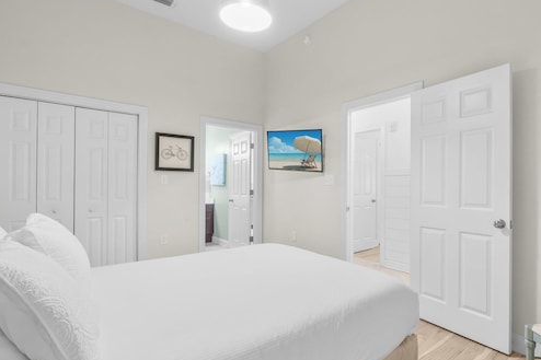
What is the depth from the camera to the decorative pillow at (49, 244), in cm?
122.4
